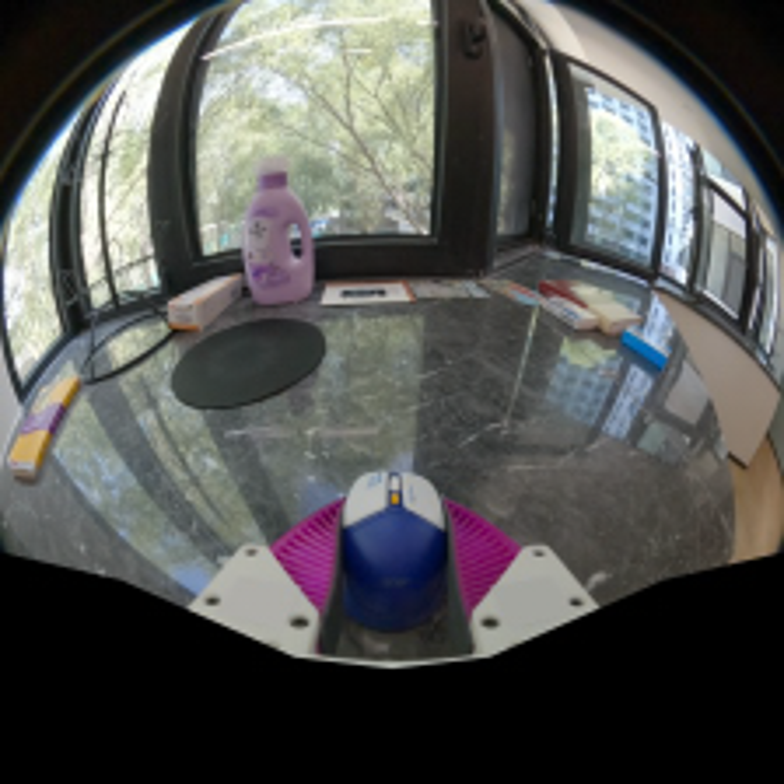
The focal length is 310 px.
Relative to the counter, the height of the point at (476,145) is 31.1 cm.
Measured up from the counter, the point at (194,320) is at 2.2 cm.
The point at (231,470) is 0.0 cm above the counter.
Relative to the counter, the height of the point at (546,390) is 0.0 cm.
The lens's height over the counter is 19.0 cm.
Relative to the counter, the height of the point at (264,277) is 5.6 cm.
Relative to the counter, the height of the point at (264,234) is 13.3 cm.
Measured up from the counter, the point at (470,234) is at 10.5 cm.
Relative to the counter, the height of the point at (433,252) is 6.0 cm.
